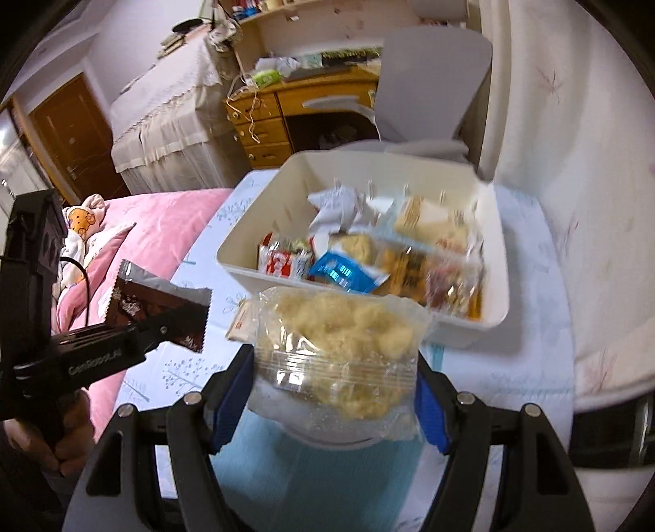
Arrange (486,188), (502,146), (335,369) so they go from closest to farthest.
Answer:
(335,369), (486,188), (502,146)

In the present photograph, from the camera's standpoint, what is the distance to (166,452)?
225 mm

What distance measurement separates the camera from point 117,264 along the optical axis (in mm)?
693

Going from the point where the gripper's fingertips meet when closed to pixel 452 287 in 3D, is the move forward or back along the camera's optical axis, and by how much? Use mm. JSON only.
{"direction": "forward", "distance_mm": 93}

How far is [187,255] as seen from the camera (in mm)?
423

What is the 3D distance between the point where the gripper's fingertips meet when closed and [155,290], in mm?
129

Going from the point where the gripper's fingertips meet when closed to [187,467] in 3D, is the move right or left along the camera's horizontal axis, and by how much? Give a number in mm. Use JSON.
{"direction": "left", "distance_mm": 37}

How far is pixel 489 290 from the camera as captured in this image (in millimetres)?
225

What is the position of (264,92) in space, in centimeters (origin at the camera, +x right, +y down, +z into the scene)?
(-30.6, -90.9, 92.3)

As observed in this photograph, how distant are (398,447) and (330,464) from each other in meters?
0.071

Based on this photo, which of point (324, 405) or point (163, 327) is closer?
point (324, 405)

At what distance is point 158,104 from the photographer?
1.057 m

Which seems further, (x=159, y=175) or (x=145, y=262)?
(x=159, y=175)

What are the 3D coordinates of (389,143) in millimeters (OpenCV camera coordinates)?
(238, -542, 855)

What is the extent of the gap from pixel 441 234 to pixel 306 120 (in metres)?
1.320

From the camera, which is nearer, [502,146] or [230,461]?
[230,461]

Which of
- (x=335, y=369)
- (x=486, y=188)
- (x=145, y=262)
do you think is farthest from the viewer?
(x=145, y=262)

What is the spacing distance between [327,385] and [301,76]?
131.3 centimetres

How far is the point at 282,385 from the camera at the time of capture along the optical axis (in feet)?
0.315

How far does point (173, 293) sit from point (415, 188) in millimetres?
353

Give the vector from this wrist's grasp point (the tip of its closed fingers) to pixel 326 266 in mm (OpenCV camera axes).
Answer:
(-4, -53, 148)

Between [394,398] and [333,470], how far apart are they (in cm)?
18.4

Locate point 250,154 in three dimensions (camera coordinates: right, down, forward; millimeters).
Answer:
(-459, -751, 1298)

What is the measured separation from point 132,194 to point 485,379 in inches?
111.82

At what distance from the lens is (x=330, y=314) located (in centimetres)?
10.1

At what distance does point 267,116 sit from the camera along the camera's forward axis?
104.7 centimetres

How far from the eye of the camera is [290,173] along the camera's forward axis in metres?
0.374
